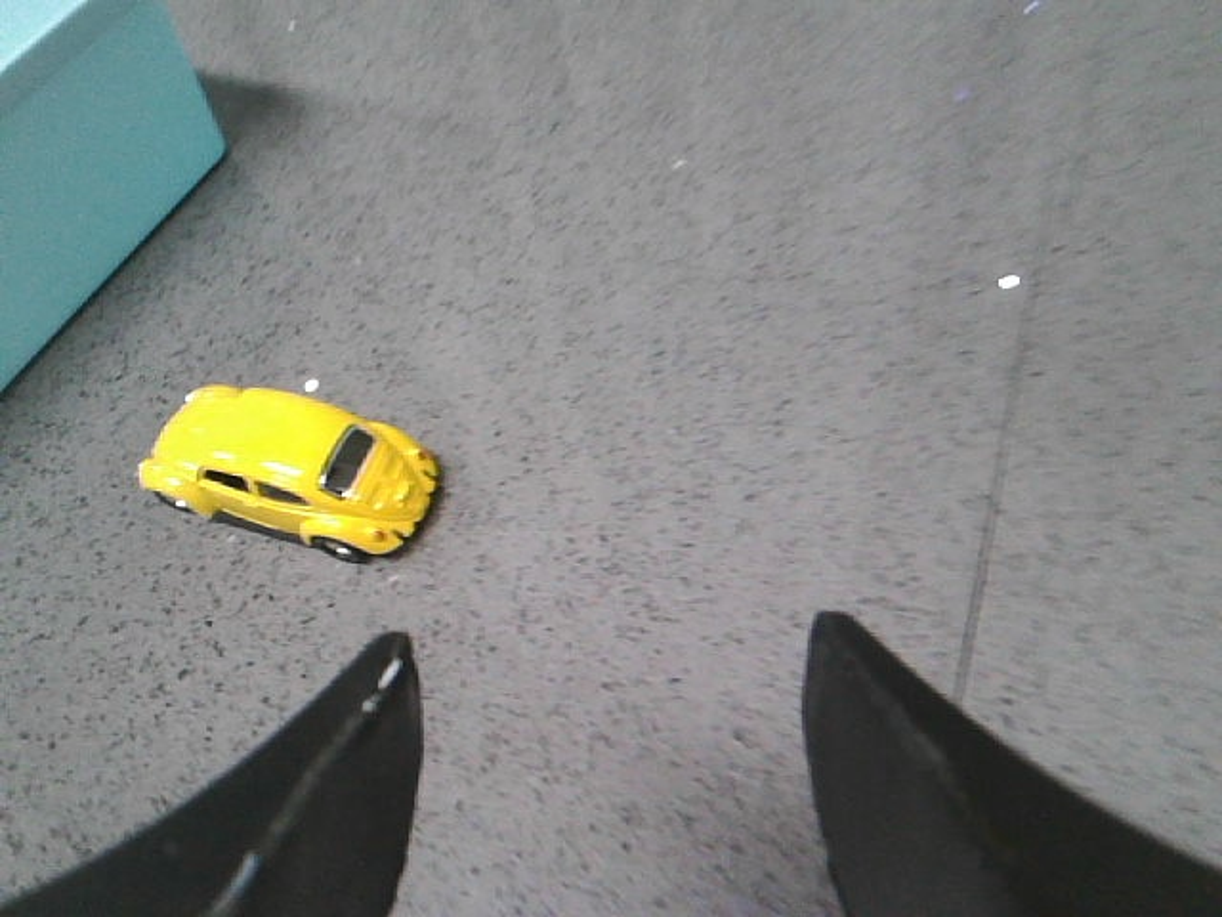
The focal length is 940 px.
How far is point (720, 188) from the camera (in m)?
0.412
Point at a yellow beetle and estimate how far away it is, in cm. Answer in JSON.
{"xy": [291, 463], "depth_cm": 31.0}
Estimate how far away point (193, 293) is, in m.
0.414
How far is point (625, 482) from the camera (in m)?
0.333
